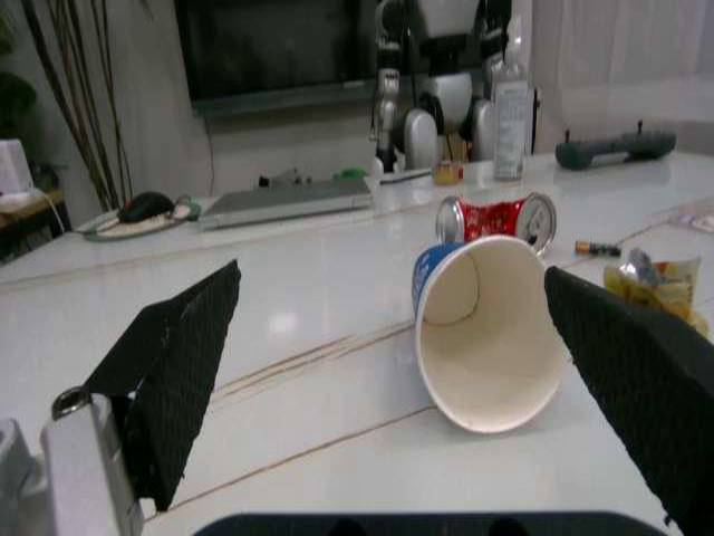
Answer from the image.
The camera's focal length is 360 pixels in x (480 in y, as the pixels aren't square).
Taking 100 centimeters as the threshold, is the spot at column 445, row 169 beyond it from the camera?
no
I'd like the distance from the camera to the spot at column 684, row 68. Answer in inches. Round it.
roughly 50 inches
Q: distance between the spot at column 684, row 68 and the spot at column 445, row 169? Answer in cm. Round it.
roughly 121 centimeters
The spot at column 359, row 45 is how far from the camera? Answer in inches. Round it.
roughly 85 inches
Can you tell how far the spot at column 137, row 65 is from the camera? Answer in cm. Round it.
roughly 220 centimeters
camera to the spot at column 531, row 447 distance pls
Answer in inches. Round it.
roughly 8 inches
